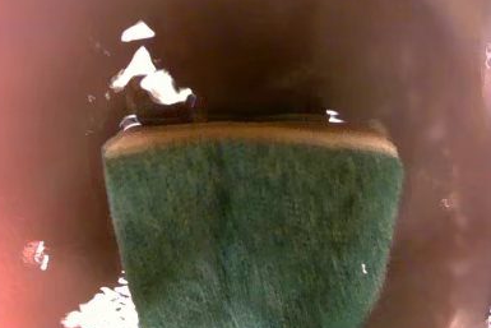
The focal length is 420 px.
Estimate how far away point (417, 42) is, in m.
0.092
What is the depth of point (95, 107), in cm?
9.6
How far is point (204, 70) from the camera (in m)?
0.093
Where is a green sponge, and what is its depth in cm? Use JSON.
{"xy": [253, 208], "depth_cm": 8.2}
